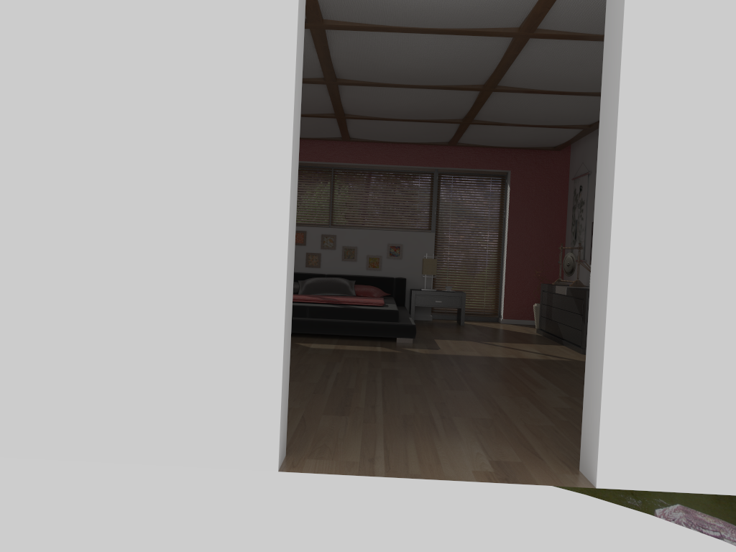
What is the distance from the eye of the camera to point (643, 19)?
2345mm

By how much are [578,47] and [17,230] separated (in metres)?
3.74

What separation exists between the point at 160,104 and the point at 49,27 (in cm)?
50

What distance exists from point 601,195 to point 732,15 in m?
0.79

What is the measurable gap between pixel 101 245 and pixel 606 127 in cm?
198

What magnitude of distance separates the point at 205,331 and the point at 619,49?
187 centimetres

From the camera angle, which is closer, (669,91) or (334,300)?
(669,91)

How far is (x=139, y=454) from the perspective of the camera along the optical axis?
7.94ft

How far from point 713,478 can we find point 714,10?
173cm

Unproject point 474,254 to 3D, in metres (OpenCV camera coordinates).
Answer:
(1.51, -0.30, 8.99)

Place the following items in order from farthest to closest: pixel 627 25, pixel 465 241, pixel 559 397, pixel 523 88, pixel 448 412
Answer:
pixel 465 241, pixel 523 88, pixel 559 397, pixel 448 412, pixel 627 25

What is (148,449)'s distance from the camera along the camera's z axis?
2.42 m

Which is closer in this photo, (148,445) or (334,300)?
(148,445)

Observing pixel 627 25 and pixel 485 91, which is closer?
pixel 627 25

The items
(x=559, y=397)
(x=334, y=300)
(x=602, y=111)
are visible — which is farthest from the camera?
(x=334, y=300)

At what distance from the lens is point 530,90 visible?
222 inches

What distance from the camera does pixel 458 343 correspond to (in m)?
6.45

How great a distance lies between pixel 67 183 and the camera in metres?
2.39

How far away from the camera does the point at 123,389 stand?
2.41m

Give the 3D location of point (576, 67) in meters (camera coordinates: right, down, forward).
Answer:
(1.57, -1.57, 4.80)

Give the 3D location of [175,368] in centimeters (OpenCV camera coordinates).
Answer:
(-73, 35, 241)

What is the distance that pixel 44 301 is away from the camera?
2.41 metres

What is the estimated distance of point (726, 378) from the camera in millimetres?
2379
